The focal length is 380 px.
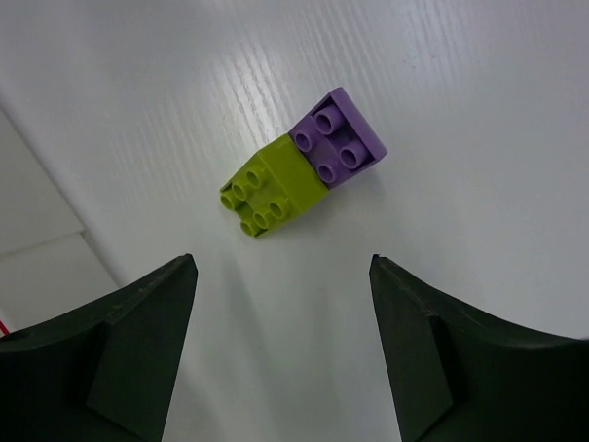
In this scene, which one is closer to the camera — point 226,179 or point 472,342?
point 472,342

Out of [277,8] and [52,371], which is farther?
[277,8]

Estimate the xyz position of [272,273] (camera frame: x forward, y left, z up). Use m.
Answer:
(0.202, 0.012, -0.028)

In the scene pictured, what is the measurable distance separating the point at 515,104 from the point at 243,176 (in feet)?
0.460

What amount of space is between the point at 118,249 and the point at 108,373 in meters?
0.130

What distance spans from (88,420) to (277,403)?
15.3 centimetres

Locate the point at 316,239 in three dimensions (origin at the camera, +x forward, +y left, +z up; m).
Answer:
(0.199, -0.012, -0.009)

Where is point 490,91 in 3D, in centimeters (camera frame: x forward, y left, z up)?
(18.8, -9.8, 6.5)

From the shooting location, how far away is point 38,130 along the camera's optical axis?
194 mm

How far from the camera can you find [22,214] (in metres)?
0.161

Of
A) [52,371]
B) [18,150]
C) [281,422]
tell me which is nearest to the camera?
[52,371]

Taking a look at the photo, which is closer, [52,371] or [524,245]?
[52,371]

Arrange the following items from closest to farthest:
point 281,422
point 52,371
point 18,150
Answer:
1. point 52,371
2. point 18,150
3. point 281,422

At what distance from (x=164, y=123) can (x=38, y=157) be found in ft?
0.222

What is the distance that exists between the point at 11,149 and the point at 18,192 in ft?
0.091

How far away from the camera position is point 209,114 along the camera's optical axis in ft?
0.629

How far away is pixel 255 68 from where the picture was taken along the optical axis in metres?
0.188

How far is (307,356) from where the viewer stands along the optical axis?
0.208 m

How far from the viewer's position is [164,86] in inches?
7.49

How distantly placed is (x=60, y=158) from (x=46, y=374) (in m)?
0.164

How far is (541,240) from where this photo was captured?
197mm

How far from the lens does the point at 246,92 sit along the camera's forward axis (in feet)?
0.623

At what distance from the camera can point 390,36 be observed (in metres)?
0.185
